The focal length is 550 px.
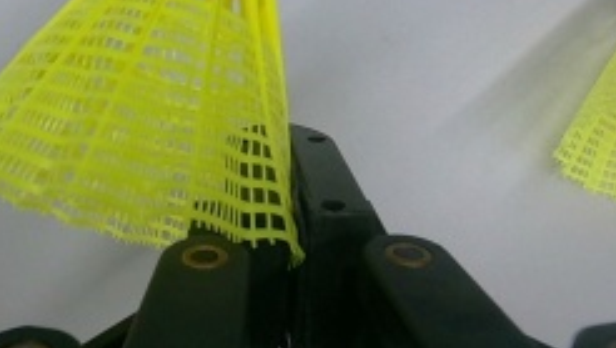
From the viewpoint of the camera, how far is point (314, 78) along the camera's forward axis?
0.545 feet

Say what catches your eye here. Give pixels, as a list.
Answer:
- yellow shuttlecock (143,103)

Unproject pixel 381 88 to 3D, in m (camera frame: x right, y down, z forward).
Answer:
(0.022, -0.026, 0.169)

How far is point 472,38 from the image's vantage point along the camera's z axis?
0.573 feet

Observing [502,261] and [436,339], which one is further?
[502,261]

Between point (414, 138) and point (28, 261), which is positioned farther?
point (414, 138)

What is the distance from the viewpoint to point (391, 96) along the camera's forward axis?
169 millimetres

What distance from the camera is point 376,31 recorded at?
170mm

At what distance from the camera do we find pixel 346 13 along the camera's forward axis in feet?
0.555

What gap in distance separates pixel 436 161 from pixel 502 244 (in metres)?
0.032

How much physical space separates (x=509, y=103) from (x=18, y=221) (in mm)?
151

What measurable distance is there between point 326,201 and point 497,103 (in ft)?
0.339

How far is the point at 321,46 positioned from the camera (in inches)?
6.58

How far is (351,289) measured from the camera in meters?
0.086

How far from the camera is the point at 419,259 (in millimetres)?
81

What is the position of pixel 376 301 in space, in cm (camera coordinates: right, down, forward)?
(0.9, 1.7, 7.4)

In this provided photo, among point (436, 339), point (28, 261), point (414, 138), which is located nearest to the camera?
point (436, 339)
